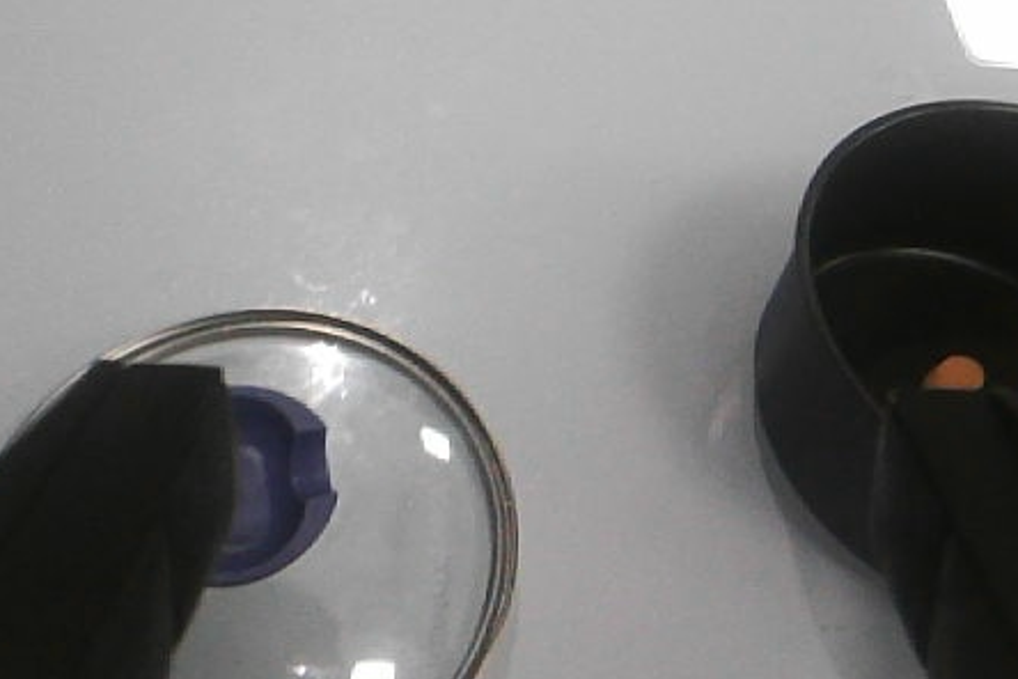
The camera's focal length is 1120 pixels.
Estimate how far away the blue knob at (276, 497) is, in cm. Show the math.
Actual size: about 5.2 cm
Edges: (267, 576), (288, 399)
Size in the image = sqrt((288 - 267)^2 + (576 - 399)^2) = 178 px
Distance from the camera = focal length * actual size / size in the image = 1120 * 5.2 / 178 = 32.7 cm
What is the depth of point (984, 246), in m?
0.458
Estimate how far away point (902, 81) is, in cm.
54.3
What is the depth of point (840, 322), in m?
0.442
